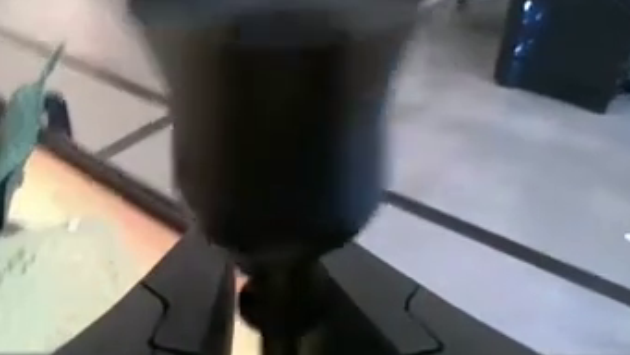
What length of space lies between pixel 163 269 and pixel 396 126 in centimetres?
240.5

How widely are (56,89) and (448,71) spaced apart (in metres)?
1.800

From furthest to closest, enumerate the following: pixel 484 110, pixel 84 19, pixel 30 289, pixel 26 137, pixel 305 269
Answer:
pixel 84 19, pixel 484 110, pixel 26 137, pixel 30 289, pixel 305 269

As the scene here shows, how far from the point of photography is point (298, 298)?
3.38 inches

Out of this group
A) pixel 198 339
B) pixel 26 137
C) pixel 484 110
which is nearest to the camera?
pixel 198 339

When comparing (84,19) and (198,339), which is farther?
(84,19)

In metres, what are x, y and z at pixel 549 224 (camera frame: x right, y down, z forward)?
(0.708, 0.139, 2.019)

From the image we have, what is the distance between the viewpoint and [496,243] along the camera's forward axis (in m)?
1.937

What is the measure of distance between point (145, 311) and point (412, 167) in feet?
7.182

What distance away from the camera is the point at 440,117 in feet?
8.347

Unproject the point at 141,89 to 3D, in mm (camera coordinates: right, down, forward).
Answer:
(-775, -391, 2586)

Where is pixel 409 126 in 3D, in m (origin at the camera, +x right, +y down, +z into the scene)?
(0.359, -0.204, 2.458)

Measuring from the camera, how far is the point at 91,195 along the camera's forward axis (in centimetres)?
61.0

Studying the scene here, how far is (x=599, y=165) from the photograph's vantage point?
231.9cm

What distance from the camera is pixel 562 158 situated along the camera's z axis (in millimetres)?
2351

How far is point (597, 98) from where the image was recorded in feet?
8.684

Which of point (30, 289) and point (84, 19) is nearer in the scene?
point (30, 289)

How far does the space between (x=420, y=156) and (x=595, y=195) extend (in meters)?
0.564

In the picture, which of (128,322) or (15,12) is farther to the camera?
(15,12)

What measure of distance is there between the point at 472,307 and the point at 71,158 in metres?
1.304

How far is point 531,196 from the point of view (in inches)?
83.92

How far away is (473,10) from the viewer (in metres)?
3.487

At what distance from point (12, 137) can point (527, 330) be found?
1535 millimetres
